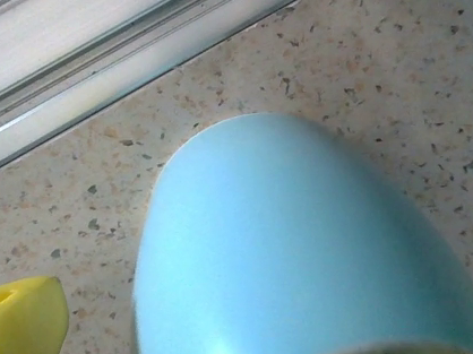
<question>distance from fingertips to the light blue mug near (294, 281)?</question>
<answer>3.0 cm, roughly.</answer>
